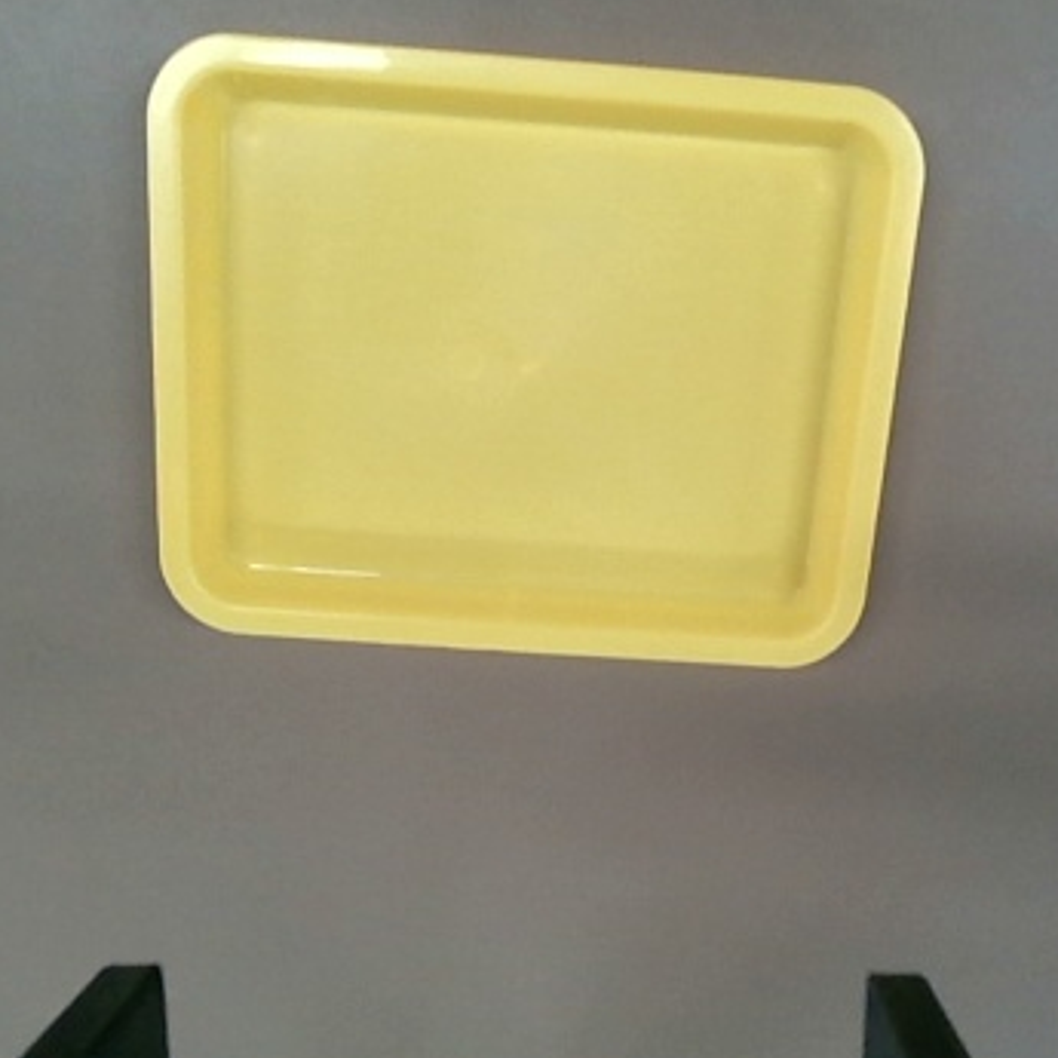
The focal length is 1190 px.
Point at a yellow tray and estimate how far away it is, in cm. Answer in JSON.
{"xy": [529, 335], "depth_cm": 55.5}
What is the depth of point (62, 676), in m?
0.597
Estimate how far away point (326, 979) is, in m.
0.650
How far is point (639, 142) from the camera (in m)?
0.532
